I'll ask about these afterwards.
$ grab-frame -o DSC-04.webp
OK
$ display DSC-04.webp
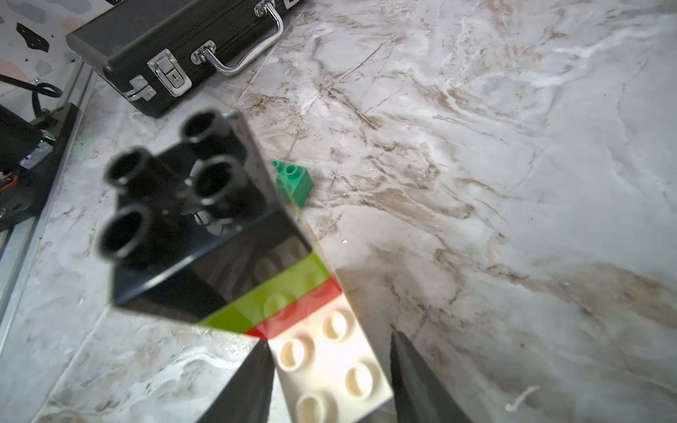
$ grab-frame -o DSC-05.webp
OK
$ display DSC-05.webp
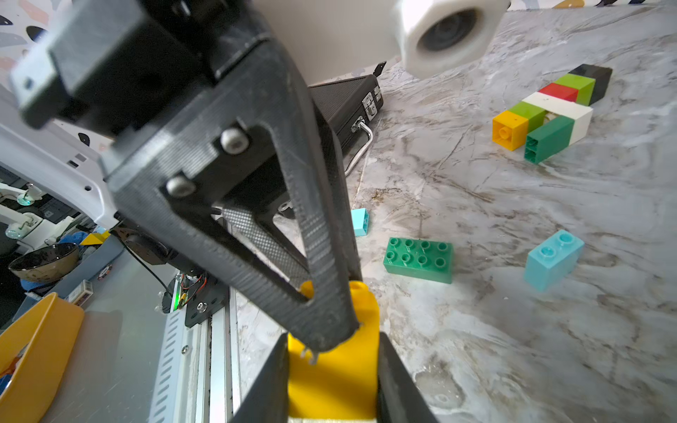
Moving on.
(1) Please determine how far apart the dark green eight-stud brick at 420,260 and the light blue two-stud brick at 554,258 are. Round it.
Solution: 0.10 metres
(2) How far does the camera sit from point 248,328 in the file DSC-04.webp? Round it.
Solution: It's roughly 0.07 metres from the lens.
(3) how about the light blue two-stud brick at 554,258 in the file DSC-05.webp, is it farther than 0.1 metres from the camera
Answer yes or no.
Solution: yes
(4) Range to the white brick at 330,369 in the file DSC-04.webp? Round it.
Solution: About 0.08 metres.
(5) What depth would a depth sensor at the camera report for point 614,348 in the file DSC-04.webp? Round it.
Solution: Somewhere near 0.11 metres.
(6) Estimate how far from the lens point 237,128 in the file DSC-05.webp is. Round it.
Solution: It's roughly 0.07 metres from the lens.
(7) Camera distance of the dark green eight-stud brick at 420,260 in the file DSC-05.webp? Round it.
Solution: The depth is 0.24 metres.
